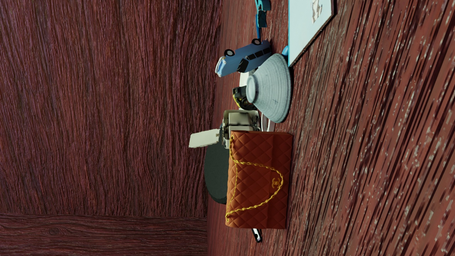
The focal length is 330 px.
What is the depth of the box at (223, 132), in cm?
84.8
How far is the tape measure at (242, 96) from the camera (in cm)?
84.6
